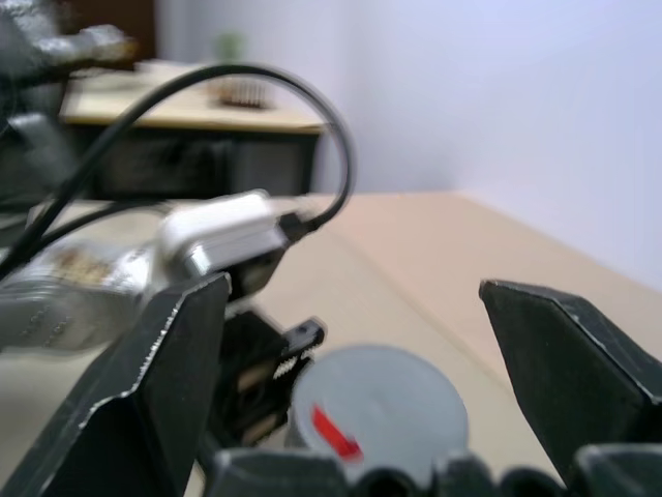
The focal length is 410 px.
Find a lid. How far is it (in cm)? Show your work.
Location: (378, 398)
Opposite edges: (291, 406), (467, 419)
Apparent size = √((467 − 291)² + (419 − 406)²) = 176 px
Real size ≈ 5.6 cm
Distance = focal length × real size / apparent size = 410 × 5.6 / 176 = 13.0 cm
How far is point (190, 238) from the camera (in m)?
0.15
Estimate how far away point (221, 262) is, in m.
0.15
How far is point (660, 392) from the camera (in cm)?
5.7
